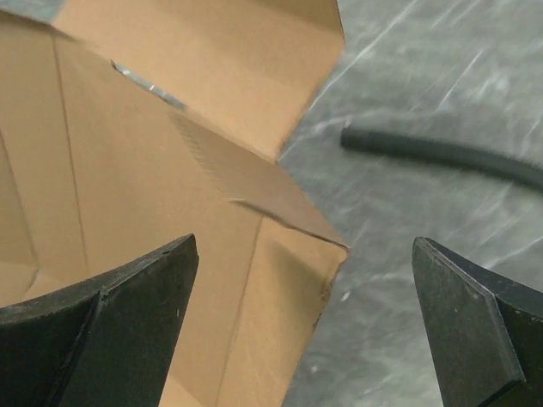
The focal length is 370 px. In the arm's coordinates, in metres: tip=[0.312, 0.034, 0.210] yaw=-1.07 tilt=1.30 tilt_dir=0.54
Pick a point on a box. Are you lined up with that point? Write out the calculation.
Box: at (96, 171)
Going straight down, the gripper lands at: (348, 315)
Gap right in the image ≈ -0.155 m
Gap up in the image ≈ 0.076 m
Image right, in the arm's axes = (cos(yaw), sin(yaw)) = (cos(-1.07), sin(-1.07)) = (0.480, -0.877)
Image up, in the arm's axes = (-sin(yaw), cos(yaw)) = (0.877, 0.480)
Move = gap right · image right + gap up · image up = -0.155 · (0.480, -0.877) + 0.076 · (0.877, 0.480) = (-0.008, 0.172) m
Goal = tip + move = (0.312, 0.034) + (-0.008, 0.172) = (0.304, 0.206) m
Distance to move = √((-0.008)² + 0.172²) = 0.172 m
Lined up (within 0.02 m)? 0.172 ≥ 0.02, so no
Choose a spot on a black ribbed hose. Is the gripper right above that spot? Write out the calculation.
Black ribbed hose: at (402, 147)
Going straight down, the gripper lands at: (348, 315)
Gap right in the image ≈ 0.060 m
Gap up in the image ≈ 0.158 m
Image right, in the arm's axes = (cos(yaw), sin(yaw)) = (cos(-1.07), sin(-1.07)) = (0.480, -0.877)
Image up, in the arm's axes = (-sin(yaw), cos(yaw)) = (0.877, 0.480)
Move = gap right · image right + gap up · image up = 0.060 · (0.480, -0.877) + 0.158 · (0.877, 0.480) = (0.167, 0.023) m
Goal = tip + move = (0.312, 0.034) + (0.167, 0.023) = (0.479, 0.057) m
Distance to move = √(0.167² + 0.023²) = 0.169 m
Lined up (within 0.02 m)? 0.169 ≥ 0.02, so no
